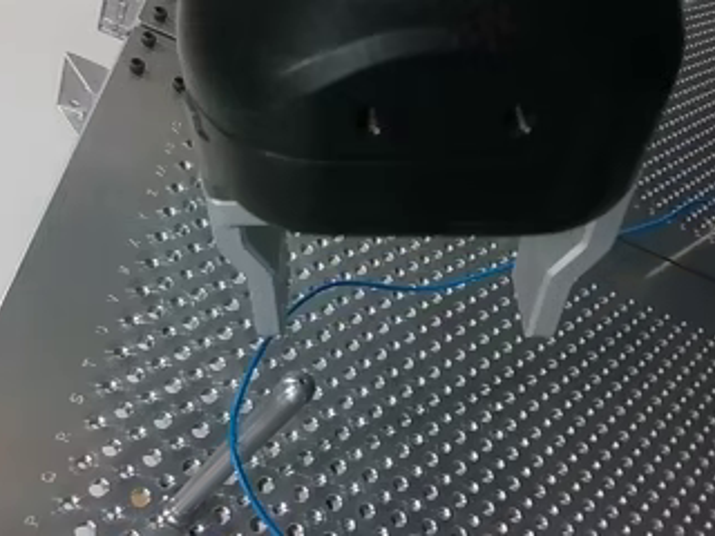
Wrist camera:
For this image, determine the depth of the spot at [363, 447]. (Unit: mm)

393 mm.

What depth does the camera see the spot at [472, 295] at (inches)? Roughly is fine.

20 in.

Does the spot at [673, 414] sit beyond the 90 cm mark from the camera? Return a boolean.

False

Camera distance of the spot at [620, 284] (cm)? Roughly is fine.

59 cm.

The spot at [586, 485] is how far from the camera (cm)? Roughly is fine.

45 cm.

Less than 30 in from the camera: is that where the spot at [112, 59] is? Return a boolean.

True

